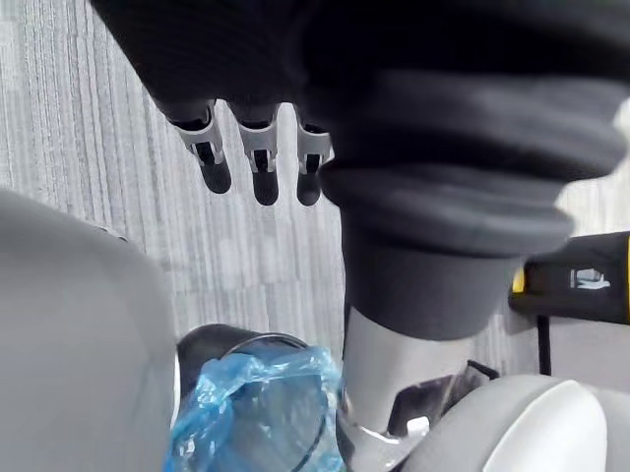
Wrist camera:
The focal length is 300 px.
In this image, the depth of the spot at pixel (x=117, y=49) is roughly 51.5 cm.
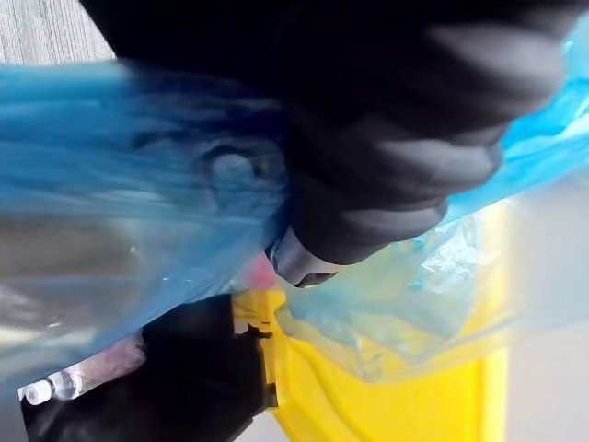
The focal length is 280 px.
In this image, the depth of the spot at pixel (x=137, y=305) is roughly 9.1 cm.
